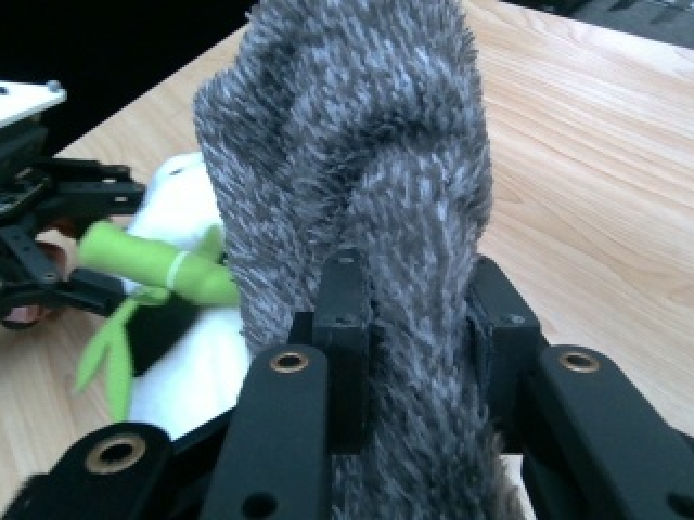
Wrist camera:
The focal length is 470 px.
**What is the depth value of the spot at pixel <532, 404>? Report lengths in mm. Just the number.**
70

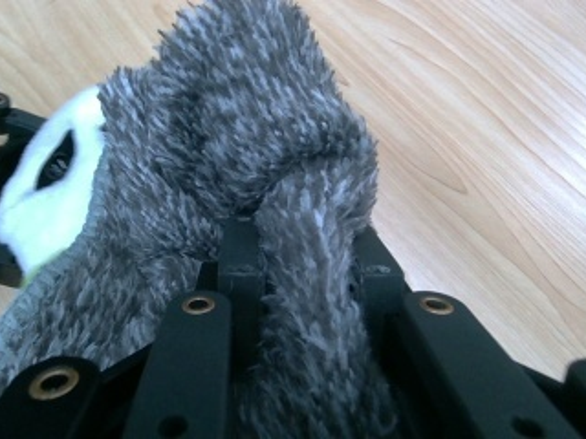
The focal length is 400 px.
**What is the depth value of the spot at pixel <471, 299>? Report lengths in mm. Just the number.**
217

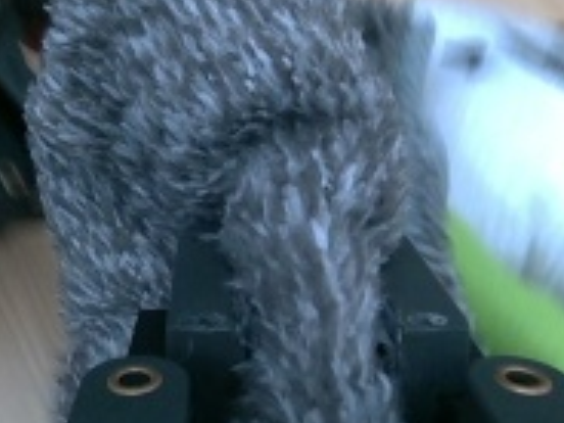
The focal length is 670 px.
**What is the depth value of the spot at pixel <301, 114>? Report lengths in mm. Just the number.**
91

